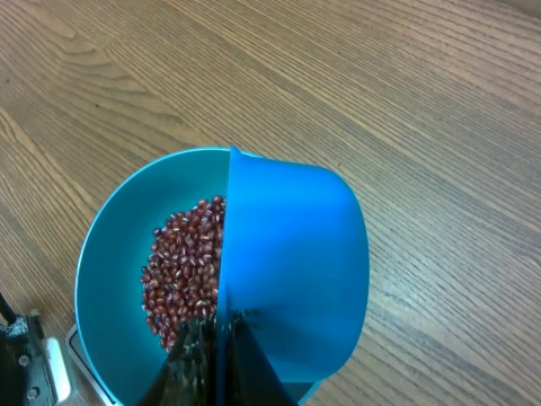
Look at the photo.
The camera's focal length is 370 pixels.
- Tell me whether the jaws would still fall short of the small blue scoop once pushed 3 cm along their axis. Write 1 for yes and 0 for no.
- 0
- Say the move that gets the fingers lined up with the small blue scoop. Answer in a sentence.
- Shift it 1.9 cm right and 1.5 cm up.
